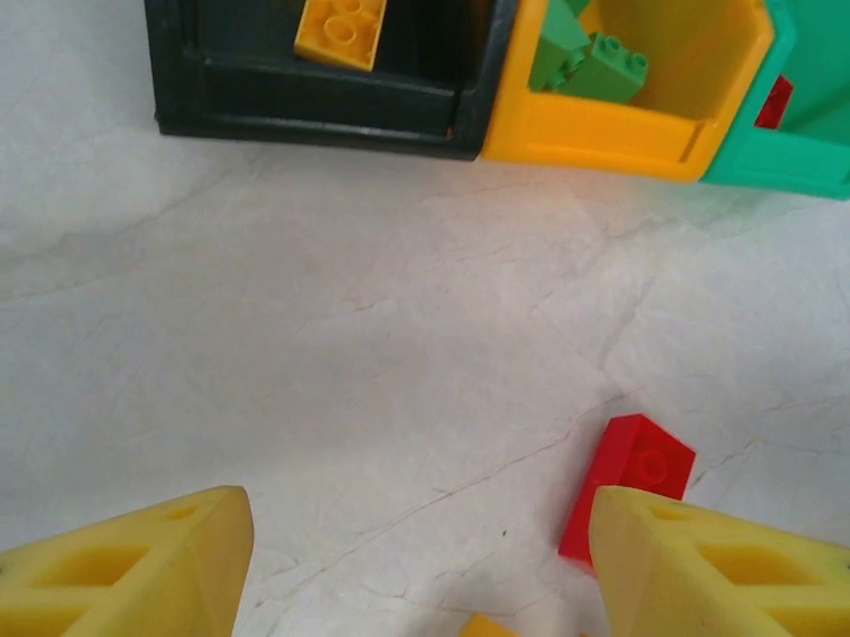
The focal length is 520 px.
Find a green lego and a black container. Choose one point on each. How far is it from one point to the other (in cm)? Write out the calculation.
Green lego: at (612, 73), depth: about 25.5 cm
Black container: at (231, 80), depth: about 17.2 cm
Difference across the image: about 16.3 cm
Depth difference = 25.5 - 17.2 = 8.3 cm
Distance = sqrt(difference across the image^2 + depth difference^2) = sqrt(16.3^2 + 8.3^2) = 18.3 cm
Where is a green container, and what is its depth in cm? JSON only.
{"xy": [798, 158], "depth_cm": 26.9}
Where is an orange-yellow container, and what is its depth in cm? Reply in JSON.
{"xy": [707, 47], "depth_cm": 24.0}
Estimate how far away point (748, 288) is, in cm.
28.9
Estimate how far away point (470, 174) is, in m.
0.246
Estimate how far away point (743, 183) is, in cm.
26.4
